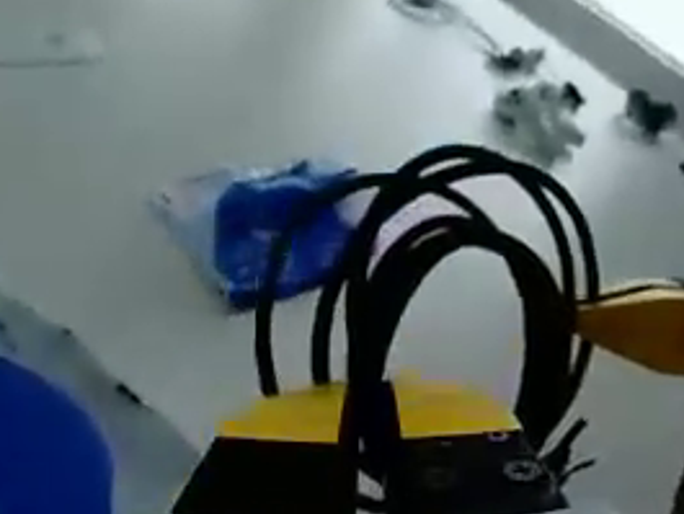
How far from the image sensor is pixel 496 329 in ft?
1.32

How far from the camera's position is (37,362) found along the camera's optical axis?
0.726 feet

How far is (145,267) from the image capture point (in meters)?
0.30

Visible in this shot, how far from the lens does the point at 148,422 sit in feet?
0.75

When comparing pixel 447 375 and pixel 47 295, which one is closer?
pixel 47 295

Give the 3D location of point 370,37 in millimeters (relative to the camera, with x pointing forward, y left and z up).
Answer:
(762, -42, 322)

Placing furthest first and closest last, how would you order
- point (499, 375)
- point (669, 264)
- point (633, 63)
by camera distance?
point (633, 63) > point (669, 264) > point (499, 375)

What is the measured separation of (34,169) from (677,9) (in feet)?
7.33

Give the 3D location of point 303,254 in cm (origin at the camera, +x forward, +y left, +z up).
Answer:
(35.7, 2.5, 0.1)

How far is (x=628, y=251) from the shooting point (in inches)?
24.09

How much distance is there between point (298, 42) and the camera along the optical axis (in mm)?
633

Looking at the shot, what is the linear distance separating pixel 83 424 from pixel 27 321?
0.06m

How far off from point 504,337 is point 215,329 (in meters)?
0.22

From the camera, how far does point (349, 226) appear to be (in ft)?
1.29

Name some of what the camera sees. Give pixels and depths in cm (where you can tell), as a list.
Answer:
- blue tissue pack (259,223): 34.7 cm
- cord (579,249)

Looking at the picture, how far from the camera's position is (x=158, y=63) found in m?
0.46

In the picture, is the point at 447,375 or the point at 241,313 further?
the point at 447,375

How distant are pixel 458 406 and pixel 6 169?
315 mm
